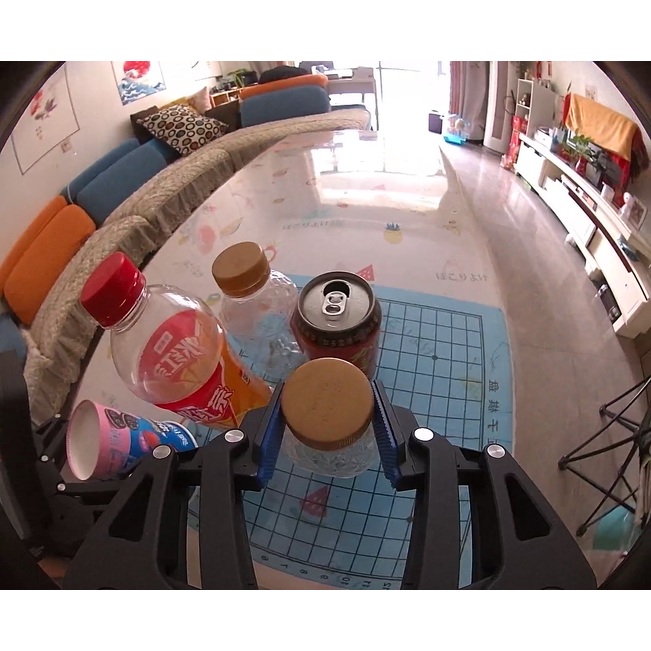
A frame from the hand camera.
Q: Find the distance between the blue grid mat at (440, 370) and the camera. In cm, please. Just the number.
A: 25.1
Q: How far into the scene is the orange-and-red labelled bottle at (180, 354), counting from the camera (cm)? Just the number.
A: 10.0
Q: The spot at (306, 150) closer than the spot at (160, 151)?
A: Yep
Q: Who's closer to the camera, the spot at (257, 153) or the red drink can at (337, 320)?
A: red drink can at (337, 320)
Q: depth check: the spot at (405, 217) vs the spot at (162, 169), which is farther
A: spot at (162, 169)
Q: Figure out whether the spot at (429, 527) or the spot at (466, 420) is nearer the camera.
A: spot at (429, 527)
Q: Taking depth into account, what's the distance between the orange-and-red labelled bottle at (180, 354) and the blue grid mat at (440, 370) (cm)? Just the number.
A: 24.5
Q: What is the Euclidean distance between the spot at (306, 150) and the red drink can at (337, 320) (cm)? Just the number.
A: 83.9
